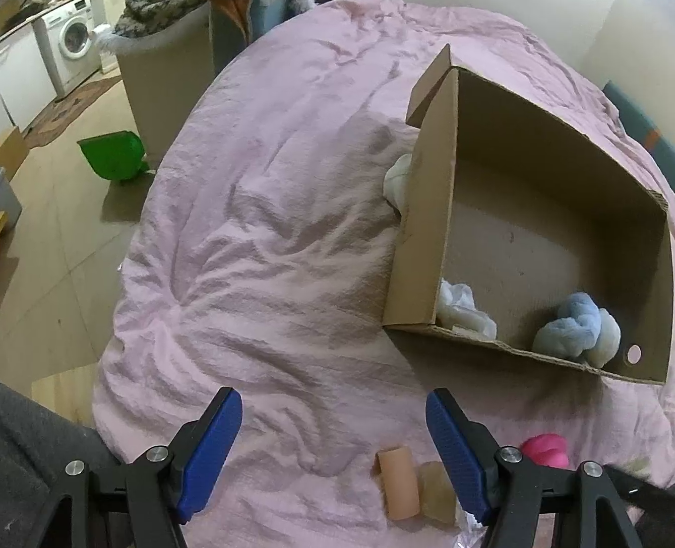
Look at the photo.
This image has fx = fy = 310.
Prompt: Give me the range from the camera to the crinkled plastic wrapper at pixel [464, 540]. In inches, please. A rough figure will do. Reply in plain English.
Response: The crinkled plastic wrapper at pixel [464, 540] appears at a camera distance of 6 inches.

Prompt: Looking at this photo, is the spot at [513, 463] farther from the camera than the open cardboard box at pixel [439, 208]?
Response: no

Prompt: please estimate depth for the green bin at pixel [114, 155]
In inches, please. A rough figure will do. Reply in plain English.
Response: The distance between the lens and the green bin at pixel [114, 155] is 30 inches.

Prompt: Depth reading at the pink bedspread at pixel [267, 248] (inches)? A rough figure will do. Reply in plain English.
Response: From the lens, the pink bedspread at pixel [267, 248] is about 10 inches away.

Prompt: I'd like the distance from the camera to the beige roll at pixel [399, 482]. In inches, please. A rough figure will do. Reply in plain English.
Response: The distance between the lens and the beige roll at pixel [399, 482] is 6 inches.

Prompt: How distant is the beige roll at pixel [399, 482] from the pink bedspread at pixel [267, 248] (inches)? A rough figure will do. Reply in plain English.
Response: The direct distance between the pink bedspread at pixel [267, 248] and the beige roll at pixel [399, 482] works out to 8 inches.

